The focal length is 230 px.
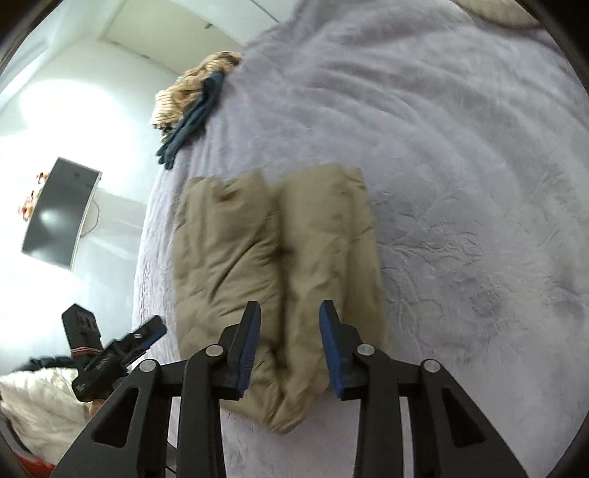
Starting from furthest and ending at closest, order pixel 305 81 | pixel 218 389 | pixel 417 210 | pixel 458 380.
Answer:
pixel 305 81 → pixel 417 210 → pixel 458 380 → pixel 218 389

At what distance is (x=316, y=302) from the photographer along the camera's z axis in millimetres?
192

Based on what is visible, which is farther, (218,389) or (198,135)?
(198,135)

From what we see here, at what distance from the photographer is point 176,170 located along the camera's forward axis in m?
0.740

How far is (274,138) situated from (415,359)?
1.535ft

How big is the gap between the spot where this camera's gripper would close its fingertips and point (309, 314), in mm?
65

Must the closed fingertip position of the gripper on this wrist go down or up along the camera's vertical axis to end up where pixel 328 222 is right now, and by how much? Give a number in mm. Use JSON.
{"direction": "up", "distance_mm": 64}

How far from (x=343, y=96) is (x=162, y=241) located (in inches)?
25.08

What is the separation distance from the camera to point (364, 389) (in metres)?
0.064

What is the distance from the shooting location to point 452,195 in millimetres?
210

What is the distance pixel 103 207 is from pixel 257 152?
1.500m

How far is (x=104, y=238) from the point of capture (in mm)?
1224

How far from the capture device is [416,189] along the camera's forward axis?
0.792 ft

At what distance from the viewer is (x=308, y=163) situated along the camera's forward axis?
372 millimetres

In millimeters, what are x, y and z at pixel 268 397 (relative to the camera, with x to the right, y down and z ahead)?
(-18, 131, 174)

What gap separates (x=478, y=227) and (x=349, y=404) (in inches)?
9.69

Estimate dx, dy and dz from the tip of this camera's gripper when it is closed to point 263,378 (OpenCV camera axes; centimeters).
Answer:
(-2.4, 7.7, 5.2)

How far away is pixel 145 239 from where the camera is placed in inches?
30.30

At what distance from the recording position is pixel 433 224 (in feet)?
0.722

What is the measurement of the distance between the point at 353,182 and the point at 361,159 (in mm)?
92

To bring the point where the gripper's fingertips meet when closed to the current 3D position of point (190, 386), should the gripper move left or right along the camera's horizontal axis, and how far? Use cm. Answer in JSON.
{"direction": "left", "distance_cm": 3.3}

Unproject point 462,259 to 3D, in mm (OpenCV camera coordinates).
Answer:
(183, 9, 188)

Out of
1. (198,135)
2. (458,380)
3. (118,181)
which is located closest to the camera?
(458,380)

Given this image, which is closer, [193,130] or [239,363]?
[239,363]

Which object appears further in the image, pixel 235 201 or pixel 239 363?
pixel 235 201

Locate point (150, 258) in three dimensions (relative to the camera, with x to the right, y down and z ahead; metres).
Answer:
(-0.480, 0.024, 0.685)

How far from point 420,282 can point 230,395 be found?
0.219m
